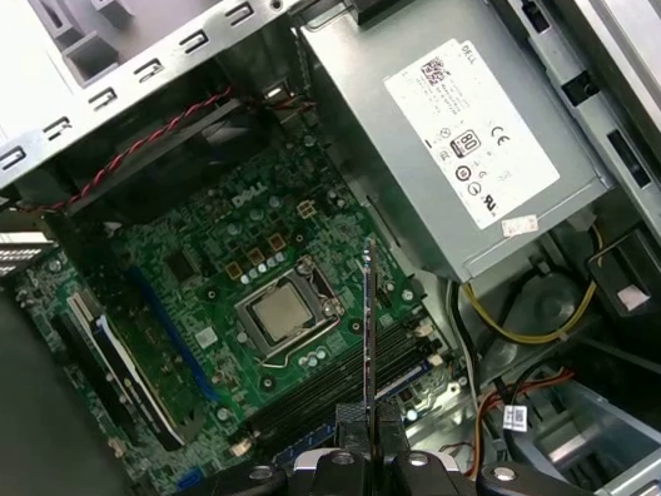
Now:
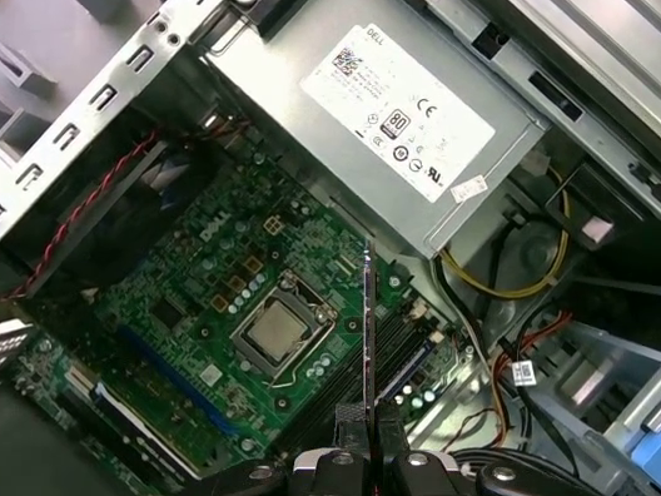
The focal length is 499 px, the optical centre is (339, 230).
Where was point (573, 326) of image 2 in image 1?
[572, 385]
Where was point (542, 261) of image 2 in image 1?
[555, 314]
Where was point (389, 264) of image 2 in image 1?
[407, 277]
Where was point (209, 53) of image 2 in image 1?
[304, 27]
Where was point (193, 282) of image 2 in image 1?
[213, 243]
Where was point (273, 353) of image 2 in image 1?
[272, 333]
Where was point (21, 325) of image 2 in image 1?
[42, 239]
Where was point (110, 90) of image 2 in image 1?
[202, 37]
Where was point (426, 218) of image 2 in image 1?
[470, 243]
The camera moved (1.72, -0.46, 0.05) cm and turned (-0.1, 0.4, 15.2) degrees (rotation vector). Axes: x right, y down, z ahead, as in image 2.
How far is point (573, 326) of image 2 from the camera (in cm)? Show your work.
Match in image 1: (572, 385)
Lens distortion: small
With the camera's turn undone = (572, 385) rotated by (0.1, -0.4, -15.2) degrees = (600, 318)
Parallax in x = 600 - 573 = 27 px
Pixels from centre = 600 - 339 = 261 px
Depth = (focal length * move right - pixels from centre * move ahead) / parallax = (499 * 1.72 - 261 * 0.05) / 27 = (858.28 - 13.05) / 27 = 845.23 / 27 = 31.3 cm
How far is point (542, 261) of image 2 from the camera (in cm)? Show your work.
Match in image 1: (555, 314)
Lens distortion: small
With the camera's turn undone = (555, 314) rotated by (0.1, -0.4, -15.2) degrees = (565, 254)
Parallax in x = 565 - 542 = 23 px
Pixels from centre = 565 - 339 = 226 px
Depth = (focal length * move right - pixels from centre * move ahead) / parallax = (499 * 1.72 - 226 * 0.05) / 23 = (858.28 - 11.3) / 23 = 846.98 / 23 = 36.8 cm
